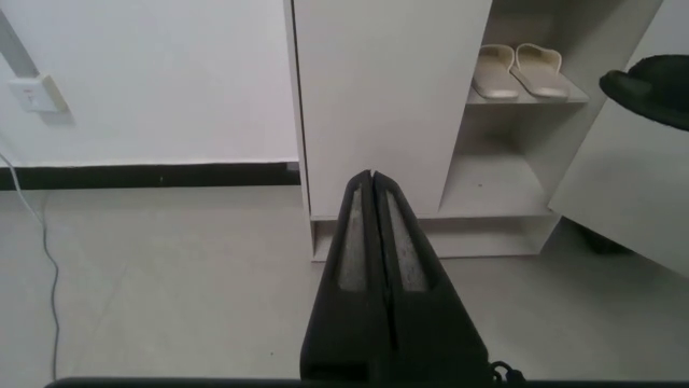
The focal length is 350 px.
Going straight from the bottom shelf @ (495, 183) to the spot at pixel (162, 113) covers 0.81m.
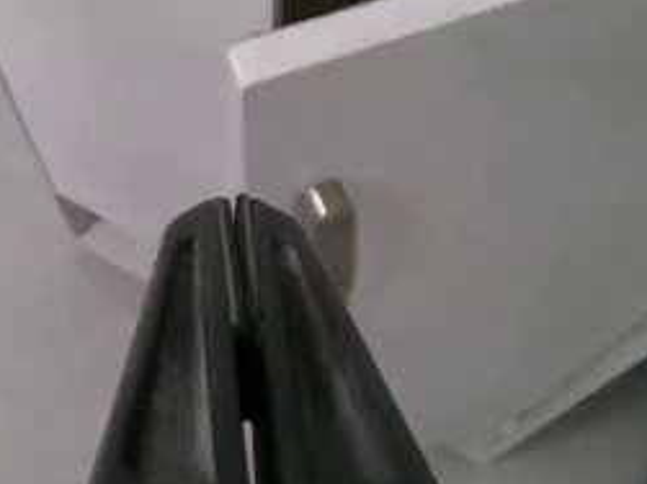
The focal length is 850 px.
Going straight from the spot at pixel (117, 312) to the spot at pixel (3, 284) covers 0.17m.
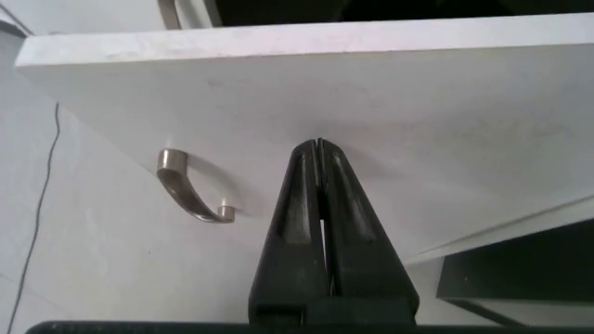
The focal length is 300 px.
Going straight from the spot at pixel (89, 188) to the spot at pixel (32, 166) covers 0.27m.
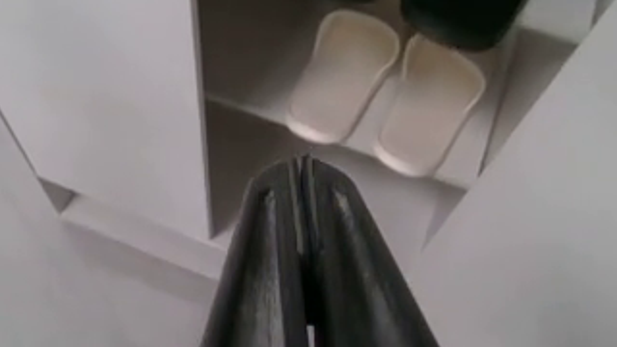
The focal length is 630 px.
Going straight from the spot at pixel (95, 301) to the spot at pixel (241, 149) covers 0.35m.
